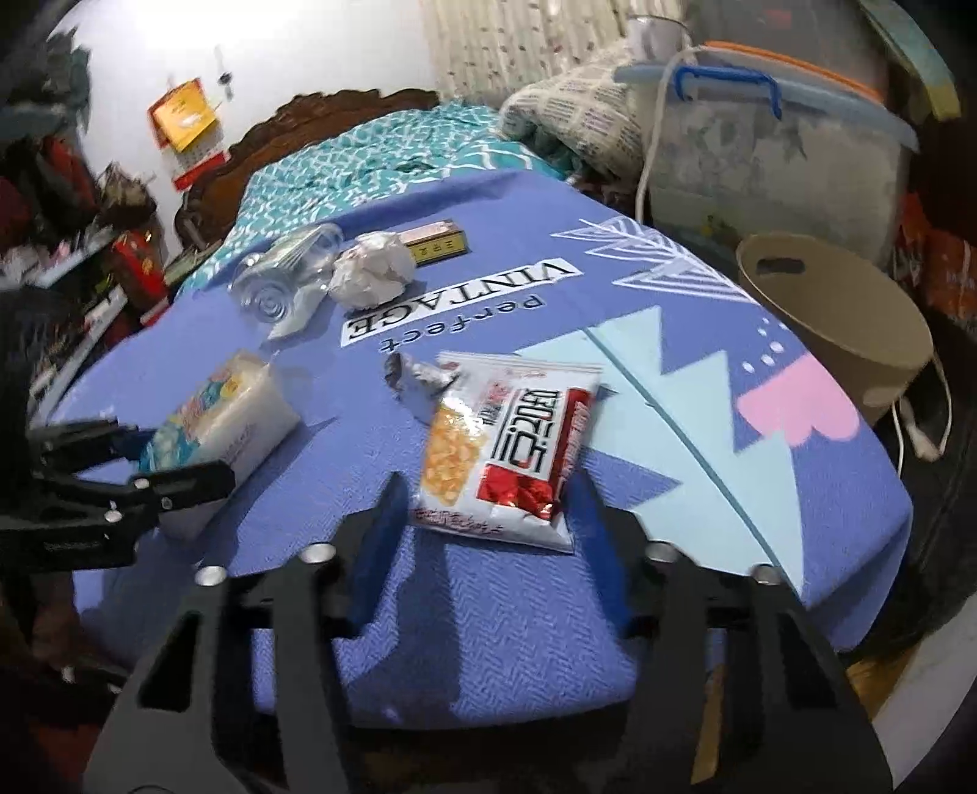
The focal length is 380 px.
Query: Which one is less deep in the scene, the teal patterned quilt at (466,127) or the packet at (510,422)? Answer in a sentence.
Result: Looking at the teal patterned quilt at (466,127) and the packet at (510,422), what sits nearer the lens is the packet.
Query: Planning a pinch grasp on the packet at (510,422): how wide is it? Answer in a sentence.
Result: Measured across, the packet at (510,422) comes to 2.0 in.
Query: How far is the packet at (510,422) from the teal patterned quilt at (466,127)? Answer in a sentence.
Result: The actual distance between the packet at (510,422) and the teal patterned quilt at (466,127) is close to 74.2 in.
